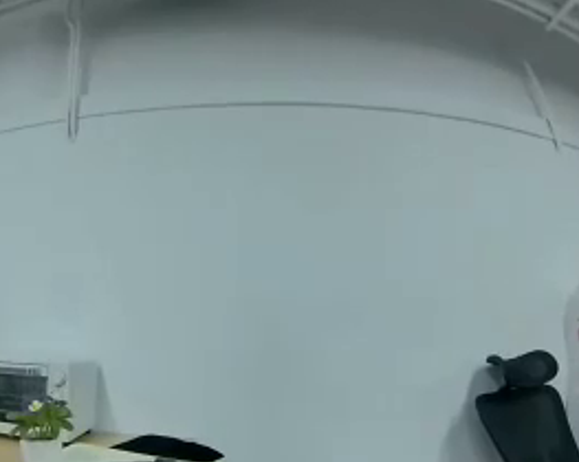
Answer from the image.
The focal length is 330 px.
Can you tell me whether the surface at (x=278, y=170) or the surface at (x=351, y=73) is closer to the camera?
the surface at (x=278, y=170)
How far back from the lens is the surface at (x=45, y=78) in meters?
1.36 meters
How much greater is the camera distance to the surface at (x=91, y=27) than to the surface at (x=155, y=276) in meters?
0.40 meters
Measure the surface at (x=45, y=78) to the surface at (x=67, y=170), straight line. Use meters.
0.62 meters
